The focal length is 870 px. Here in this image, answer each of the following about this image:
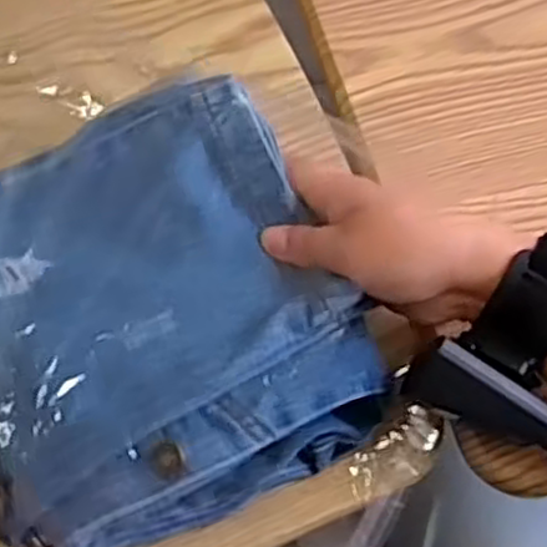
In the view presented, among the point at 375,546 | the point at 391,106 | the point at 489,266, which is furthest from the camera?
the point at 391,106

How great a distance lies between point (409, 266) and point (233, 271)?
8.8cm

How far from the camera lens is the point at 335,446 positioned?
433 mm

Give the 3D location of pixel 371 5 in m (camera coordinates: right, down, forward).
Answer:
(0.062, -0.166, 0.557)

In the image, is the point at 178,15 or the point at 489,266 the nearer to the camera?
the point at 489,266

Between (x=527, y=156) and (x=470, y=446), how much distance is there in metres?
0.176

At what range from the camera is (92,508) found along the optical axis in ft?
1.253

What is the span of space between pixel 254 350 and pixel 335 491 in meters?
0.092

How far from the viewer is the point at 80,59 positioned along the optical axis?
1.823 ft

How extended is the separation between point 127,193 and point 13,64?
16.7cm

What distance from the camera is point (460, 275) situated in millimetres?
385

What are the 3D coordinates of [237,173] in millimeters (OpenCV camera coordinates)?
(-17, -49, 440)

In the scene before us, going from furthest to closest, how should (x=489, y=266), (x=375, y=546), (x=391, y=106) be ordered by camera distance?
(x=391, y=106), (x=375, y=546), (x=489, y=266)

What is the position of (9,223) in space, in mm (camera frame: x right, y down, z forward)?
(-129, -23, 438)

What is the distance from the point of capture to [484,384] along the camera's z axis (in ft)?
1.284

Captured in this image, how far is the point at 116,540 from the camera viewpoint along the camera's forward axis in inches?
16.17

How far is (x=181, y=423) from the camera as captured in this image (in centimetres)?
39.5

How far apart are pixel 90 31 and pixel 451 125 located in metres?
0.232

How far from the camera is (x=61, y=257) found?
0.429 meters

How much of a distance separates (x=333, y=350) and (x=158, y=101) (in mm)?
155

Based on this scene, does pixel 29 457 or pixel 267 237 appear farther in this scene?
pixel 267 237

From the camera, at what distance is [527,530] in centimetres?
60.6

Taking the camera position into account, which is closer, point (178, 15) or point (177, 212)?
point (177, 212)
